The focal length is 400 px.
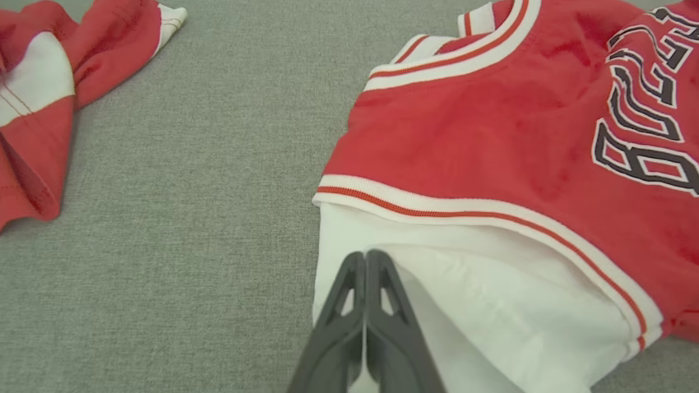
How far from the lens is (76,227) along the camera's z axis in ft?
0.60

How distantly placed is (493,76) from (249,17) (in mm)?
170

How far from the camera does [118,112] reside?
0.730ft

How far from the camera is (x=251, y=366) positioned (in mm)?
153

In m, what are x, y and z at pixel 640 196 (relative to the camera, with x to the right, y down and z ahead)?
(0.137, 0.000, 0.183)

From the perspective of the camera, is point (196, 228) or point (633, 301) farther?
point (196, 228)

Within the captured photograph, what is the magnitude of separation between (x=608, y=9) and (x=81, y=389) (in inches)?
12.65

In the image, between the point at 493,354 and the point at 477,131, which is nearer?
the point at 493,354

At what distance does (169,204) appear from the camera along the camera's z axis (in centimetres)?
18.9

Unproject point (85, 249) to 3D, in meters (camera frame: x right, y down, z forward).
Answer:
(-0.116, 0.024, 0.177)

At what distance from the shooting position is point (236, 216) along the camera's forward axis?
0.607 ft

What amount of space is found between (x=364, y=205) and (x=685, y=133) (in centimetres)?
17.8

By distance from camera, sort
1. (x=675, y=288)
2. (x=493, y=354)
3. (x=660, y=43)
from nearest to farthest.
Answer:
(x=493, y=354) < (x=675, y=288) < (x=660, y=43)

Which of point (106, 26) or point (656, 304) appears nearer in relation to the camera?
point (656, 304)

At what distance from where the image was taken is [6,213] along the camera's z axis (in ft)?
0.58

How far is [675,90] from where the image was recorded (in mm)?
222

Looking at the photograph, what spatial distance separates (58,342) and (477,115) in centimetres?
20.8

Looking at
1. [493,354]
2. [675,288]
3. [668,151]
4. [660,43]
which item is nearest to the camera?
[493,354]

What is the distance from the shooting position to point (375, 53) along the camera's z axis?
0.825 feet

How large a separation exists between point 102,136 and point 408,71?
16.2 cm

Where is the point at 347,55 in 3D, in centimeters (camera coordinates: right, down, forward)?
(-0.1, -8.6, 25.1)

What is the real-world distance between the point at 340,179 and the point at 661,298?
0.461 feet

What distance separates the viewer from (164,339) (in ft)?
0.52
